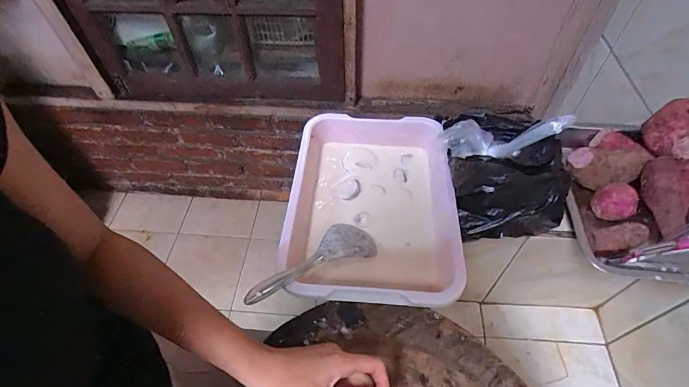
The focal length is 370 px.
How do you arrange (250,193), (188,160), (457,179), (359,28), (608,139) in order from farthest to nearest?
(250,193) → (188,160) → (359,28) → (608,139) → (457,179)

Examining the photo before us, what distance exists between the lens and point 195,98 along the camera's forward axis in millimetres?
1226

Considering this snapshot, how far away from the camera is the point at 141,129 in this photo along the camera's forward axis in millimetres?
1277

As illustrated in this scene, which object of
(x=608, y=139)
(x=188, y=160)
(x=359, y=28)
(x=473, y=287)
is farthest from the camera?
(x=188, y=160)

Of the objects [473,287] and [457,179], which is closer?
[457,179]

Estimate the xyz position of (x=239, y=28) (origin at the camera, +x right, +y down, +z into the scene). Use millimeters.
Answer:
(-290, -459, 1035)

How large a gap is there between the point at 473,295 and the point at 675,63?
1.935 feet

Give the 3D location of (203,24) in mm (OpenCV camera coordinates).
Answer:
(-392, -469, 1039)

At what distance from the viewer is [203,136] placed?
1.279m

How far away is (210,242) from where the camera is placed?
4.785 feet

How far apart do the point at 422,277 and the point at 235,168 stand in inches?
41.14

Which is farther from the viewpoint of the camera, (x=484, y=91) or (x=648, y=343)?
(x=484, y=91)

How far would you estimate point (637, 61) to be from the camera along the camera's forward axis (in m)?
0.773

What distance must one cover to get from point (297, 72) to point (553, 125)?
85.0 cm

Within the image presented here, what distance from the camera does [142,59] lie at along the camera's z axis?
1130mm

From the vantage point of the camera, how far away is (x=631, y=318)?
69.4cm

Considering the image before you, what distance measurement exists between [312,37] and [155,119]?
0.597m

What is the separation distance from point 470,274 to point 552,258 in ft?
0.457

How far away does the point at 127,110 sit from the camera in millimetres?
1226

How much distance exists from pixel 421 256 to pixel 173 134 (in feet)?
3.469

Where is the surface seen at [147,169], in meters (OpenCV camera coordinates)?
(-0.755, -0.093, 1.430)

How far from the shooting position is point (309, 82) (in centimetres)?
117.0

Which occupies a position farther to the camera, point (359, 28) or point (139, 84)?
point (139, 84)
